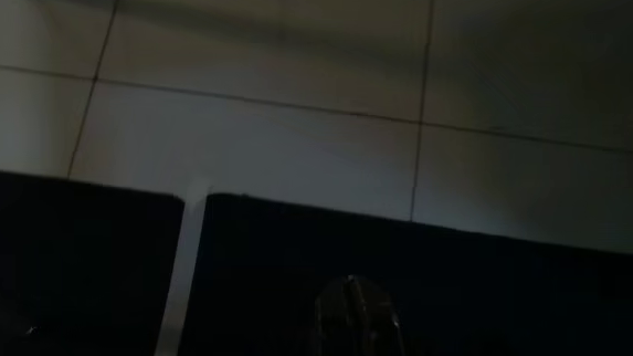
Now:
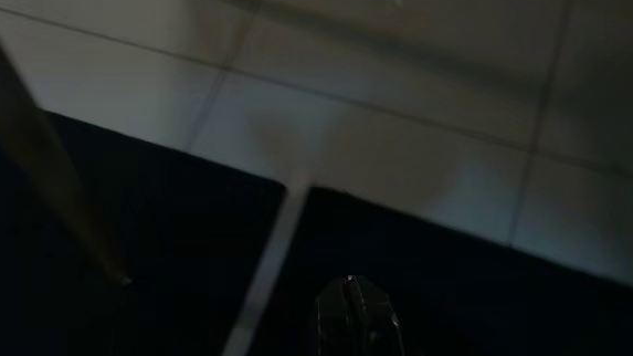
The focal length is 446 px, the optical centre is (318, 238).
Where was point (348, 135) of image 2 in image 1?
[238, 134]
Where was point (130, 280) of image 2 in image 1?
[32, 327]
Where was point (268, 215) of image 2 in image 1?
[170, 231]
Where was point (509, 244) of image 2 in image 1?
[411, 220]
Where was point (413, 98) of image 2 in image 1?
[299, 87]
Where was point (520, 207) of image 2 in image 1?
[417, 181]
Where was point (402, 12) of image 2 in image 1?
out of view
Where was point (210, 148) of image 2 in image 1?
[94, 170]
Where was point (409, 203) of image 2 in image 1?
[310, 196]
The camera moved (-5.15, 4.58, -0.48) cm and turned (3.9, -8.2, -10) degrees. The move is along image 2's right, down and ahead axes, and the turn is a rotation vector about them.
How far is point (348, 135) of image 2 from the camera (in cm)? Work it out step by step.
Match in image 1: (238, 134)
Lens distortion: small
Corrected for the turn = (238, 134) rotated by (-3.9, 8.2, 10) degrees = (319, 160)
Parallax in x = 319 − 348 = -29 px
Pixels from centre = 319 − 318 = 1 px
Depth = (focal length × move right − pixels from centre × move ahead) / parallax = (446 × (-5.15) − 1 × (-0.48)) / (-29) = (-2296.9 − (-0.48)) / (-29) = -2296.42 / (-29) = 79.2 cm
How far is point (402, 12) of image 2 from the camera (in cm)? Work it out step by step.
Match in image 1: out of view, so can't triangulate
Depth ≈ 86.9 cm
